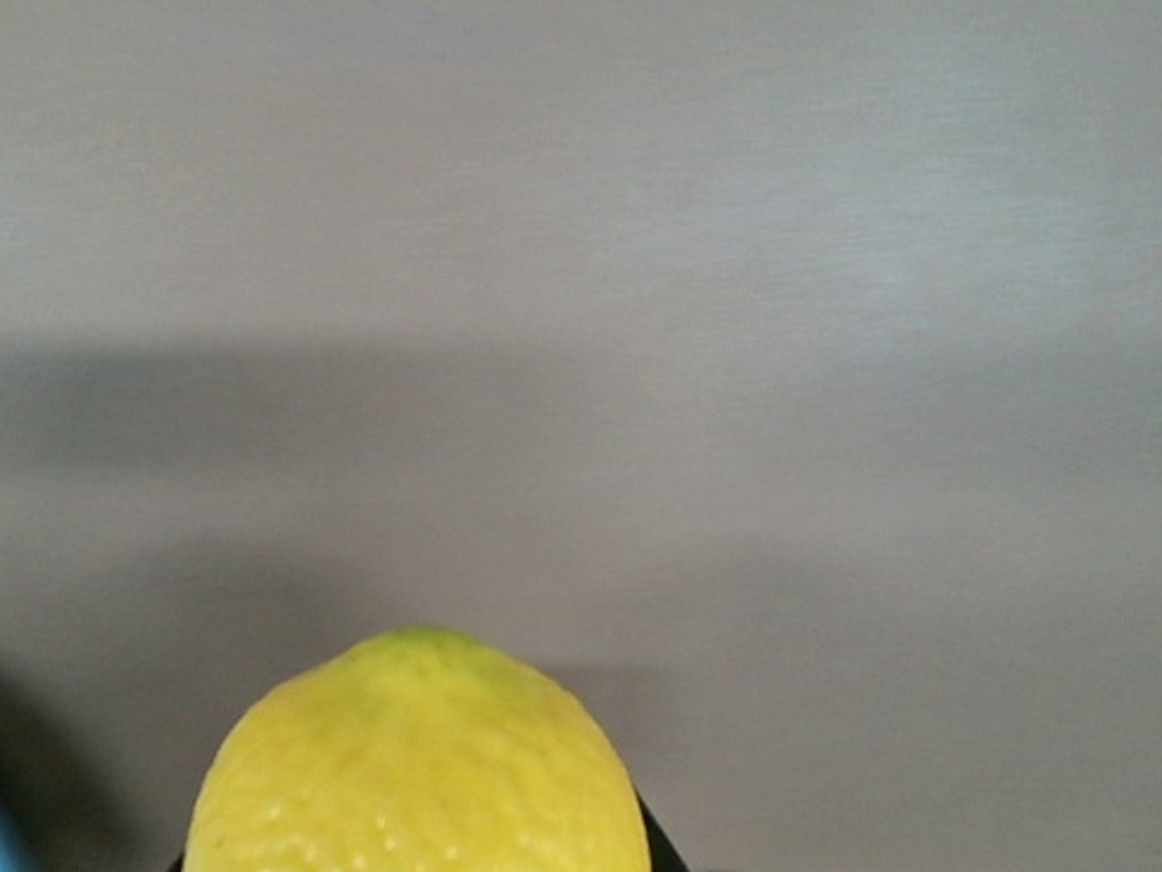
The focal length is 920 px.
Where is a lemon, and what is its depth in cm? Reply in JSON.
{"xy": [421, 858], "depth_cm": 10.6}
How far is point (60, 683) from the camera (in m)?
0.228
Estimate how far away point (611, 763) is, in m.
0.129
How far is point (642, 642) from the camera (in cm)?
22.3
